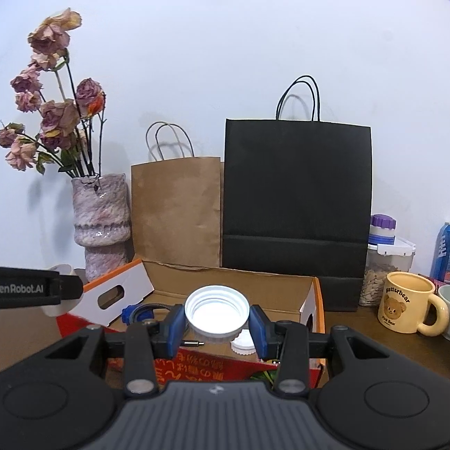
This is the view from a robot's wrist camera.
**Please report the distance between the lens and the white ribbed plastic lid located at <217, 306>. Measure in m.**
about 0.153 m

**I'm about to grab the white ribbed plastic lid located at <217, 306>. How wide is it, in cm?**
about 3.8 cm

